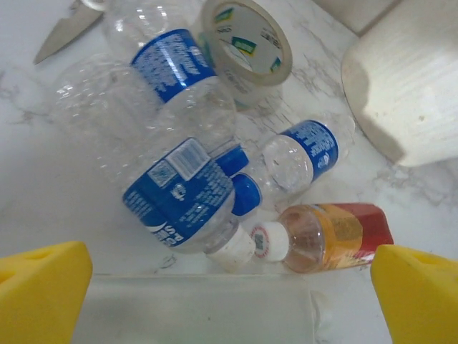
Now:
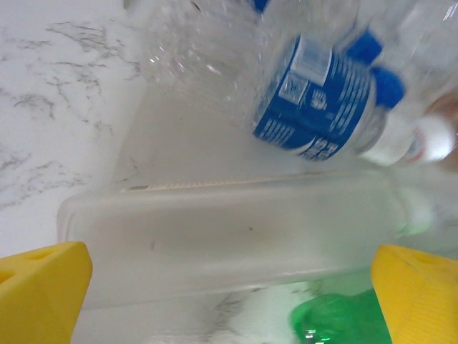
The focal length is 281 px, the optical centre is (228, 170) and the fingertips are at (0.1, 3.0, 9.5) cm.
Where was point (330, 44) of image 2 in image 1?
[209, 149]
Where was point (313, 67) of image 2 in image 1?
[185, 163]
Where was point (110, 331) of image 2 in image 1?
out of view
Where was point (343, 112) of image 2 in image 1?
[196, 209]
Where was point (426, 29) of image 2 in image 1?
[279, 156]
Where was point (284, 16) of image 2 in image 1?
[178, 116]
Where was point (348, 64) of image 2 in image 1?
[216, 171]
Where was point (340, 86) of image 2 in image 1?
[201, 187]
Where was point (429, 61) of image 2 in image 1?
[280, 180]
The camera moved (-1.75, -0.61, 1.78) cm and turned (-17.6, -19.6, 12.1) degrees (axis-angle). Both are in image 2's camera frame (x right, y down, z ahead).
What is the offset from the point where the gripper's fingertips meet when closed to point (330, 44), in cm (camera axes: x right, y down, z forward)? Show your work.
Match in image 1: (209, 149)
Lens distortion: small
With the camera's turn undone = (209, 149) rotated by (17.6, 19.6, -12.1) degrees = (295, 49)
Parallax in x = 295 - 330 = -35 px
Pixels from centre = 295 - 228 = 67 px
Depth = (focal length × move right - pixels from centre × move ahead) / parallax = (281 × (-1.75) - 67 × 1.78) / (-35) = (-491.75 - 119.26) / (-35) = -611.01 / (-35) = 17.5 cm
Right of the camera = (x - centre x) × depth / focal length = (330 - 228) × 17.5 / 281 = 6.4 cm
Down from the camera = (y - centre y) × depth / focal length = (44 - 170) × 17.5 / 281 = -7.8 cm
From the fingertips = (right, down, depth) - fingertips = (6.4, -7.8, 17.5) - (0.1, 3.0, 9.5) = (6.3, -10.8, 8.0) cm
Is that point where the fingertips would close? no
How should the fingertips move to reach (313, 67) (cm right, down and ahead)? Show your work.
Match in image 1: (185, 163)
Lens distortion: small
With the camera's turn undone = (185, 163) rotated by (17.6, 19.6, -12.1) degrees = (272, 72)
Parallax in x = 272 - 313 = -41 px
Pixels from centre = 272 - 228 = 44 px
Depth = (focal length × move right - pixels from centre × move ahead) / parallax = (281 × (-1.75) - 44 × 1.78) / (-41) = (-491.75 - 78.32) / (-41) = -570.07 / (-41) = 13.9 cm
Right of the camera = (x - centre x) × depth / focal length = (313 - 228) × 13.9 / 281 = 4.2 cm
Down from the camera = (y - centre y) × depth / focal length = (67 - 170) × 13.9 / 281 = -5.1 cm
From the fingertips = (right, down, depth) - fingertips = (4.2, -5.1, 13.9) - (0.1, 3.0, 9.5) = (4.1, -8.1, 4.4) cm
Is that point where the fingertips would close? no
